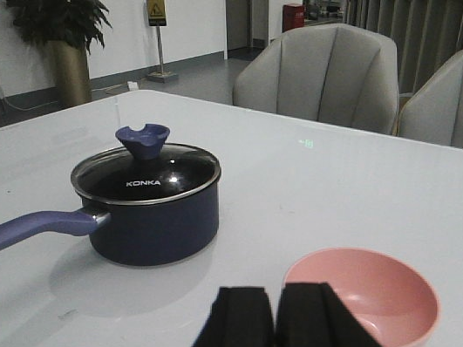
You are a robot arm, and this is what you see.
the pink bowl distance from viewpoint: 42 centimetres.
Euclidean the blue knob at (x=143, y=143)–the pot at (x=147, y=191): 6 centimetres.
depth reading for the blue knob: 48 centimetres.
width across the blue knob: 5 centimetres.
